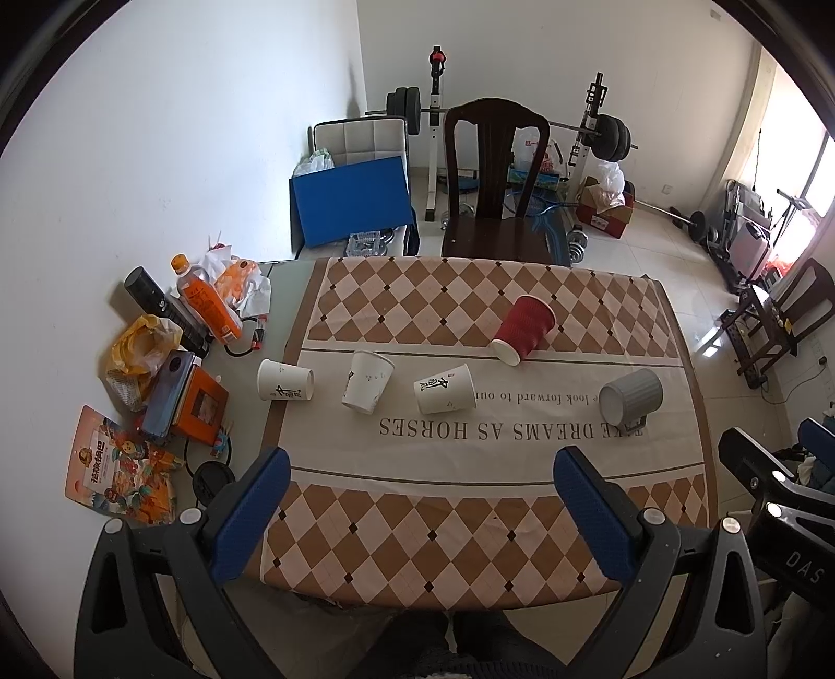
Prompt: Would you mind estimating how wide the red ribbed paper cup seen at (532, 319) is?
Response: About 3.0 in

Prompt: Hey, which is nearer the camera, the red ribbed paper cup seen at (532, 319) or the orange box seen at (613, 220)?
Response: The red ribbed paper cup

